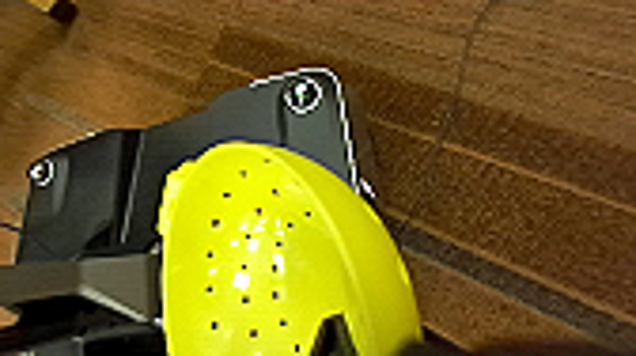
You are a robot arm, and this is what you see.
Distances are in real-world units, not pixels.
Between point (452, 145) and point (77, 168), how far is it? Reply in plain English.
Answer:
roughly 0.729 m
How far off is point (115, 138) from whoever took this picture? Reply in plain English.
Answer:
0.623 m or so.
whether point (414, 323) is farther from the viewer than point (77, 168)
Return a boolean.
Answer:
False
Give me the depth of point (452, 145). Reply in plain English.
Answer:
0.715 m, roughly.
How far does the camera sit from point (592, 244)? Reply in plain English.
Answer:
0.623 m, roughly.
